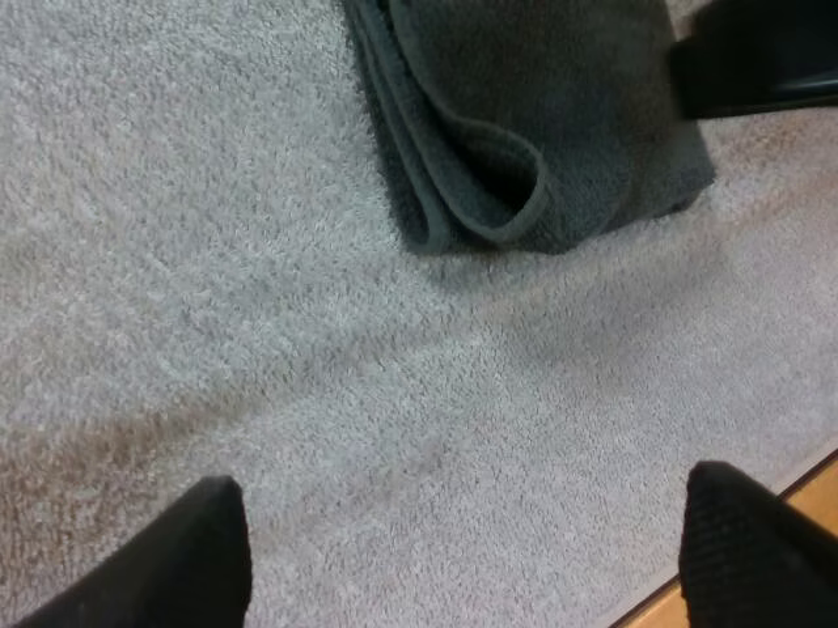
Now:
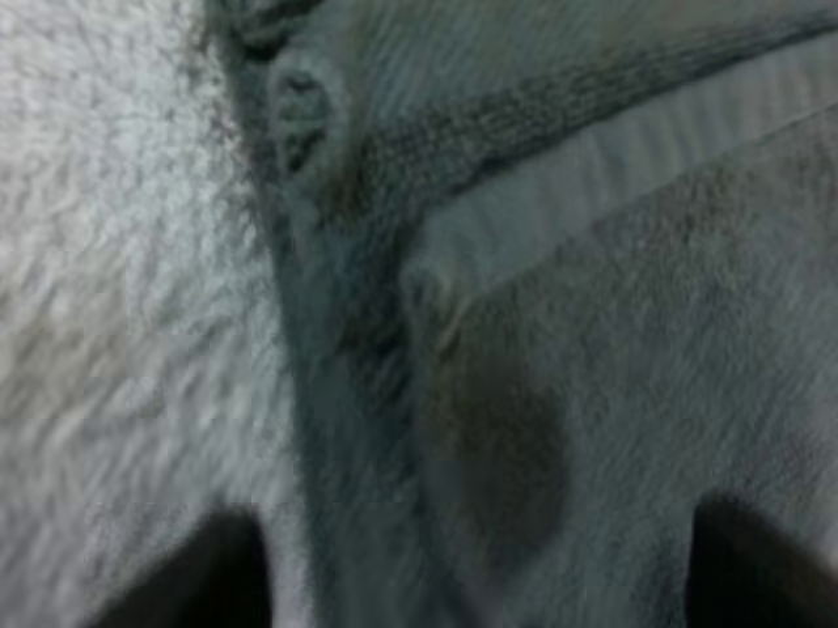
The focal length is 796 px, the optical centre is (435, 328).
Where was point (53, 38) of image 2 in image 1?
out of view
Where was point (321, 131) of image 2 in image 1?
out of view
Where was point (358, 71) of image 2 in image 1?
out of view
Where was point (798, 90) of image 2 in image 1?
out of view
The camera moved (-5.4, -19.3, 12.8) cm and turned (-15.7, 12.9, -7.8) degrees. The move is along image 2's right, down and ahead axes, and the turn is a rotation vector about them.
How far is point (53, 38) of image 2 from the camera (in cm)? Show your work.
In image 1: out of view, so can't triangulate
Depth ≈ 8.7 cm
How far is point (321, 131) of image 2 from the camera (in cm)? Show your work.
In image 1: out of view, so can't triangulate
Depth ≈ 11.0 cm
